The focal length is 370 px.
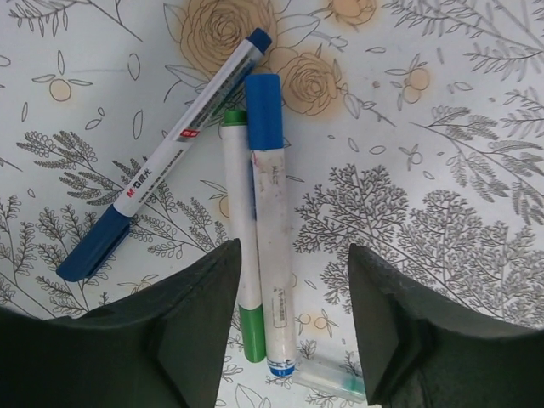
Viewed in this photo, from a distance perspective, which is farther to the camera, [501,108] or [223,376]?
[223,376]

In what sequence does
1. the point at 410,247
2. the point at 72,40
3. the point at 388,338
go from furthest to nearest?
the point at 410,247 > the point at 72,40 > the point at 388,338

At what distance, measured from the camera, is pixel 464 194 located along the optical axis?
0.18 m

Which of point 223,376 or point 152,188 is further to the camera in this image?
point 223,376

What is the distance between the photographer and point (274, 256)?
6.59 inches

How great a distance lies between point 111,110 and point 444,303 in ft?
0.51

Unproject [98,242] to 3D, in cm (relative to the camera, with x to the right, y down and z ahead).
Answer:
(-7.8, 1.7, 16.9)

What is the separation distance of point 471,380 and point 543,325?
197mm

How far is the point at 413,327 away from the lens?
65mm

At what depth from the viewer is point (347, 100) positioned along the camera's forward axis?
0.17m

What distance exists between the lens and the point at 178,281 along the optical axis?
0.10 m

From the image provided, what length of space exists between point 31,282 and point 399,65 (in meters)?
0.20

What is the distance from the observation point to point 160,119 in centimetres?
16.8

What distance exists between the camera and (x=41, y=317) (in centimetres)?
18.7

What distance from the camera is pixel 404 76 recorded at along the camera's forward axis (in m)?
0.17

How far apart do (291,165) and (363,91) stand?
0.156 ft

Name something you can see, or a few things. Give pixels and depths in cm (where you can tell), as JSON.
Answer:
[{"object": "green cap", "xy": [252, 333], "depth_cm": 17.9}, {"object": "clear cap", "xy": [330, 378]}, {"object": "dark blue cap", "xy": [96, 245], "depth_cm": 16.9}]

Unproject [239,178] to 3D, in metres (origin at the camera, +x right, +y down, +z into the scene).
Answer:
(-0.014, -0.011, 0.163)
